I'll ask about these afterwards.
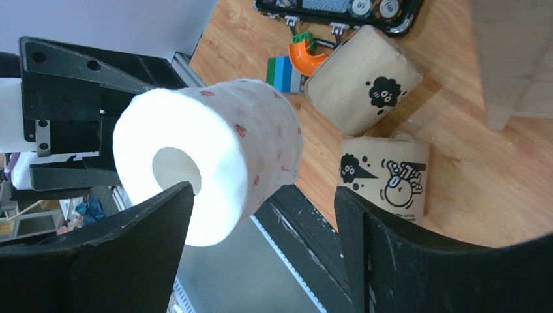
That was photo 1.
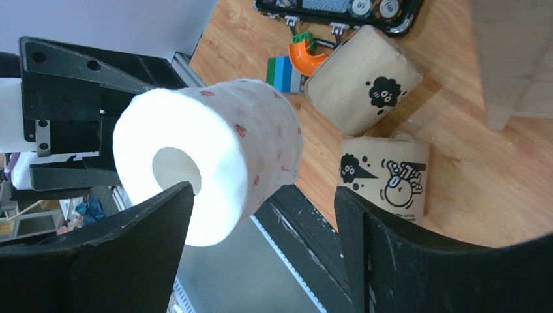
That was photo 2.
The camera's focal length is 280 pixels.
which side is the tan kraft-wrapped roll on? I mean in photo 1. right
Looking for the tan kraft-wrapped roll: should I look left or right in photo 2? right
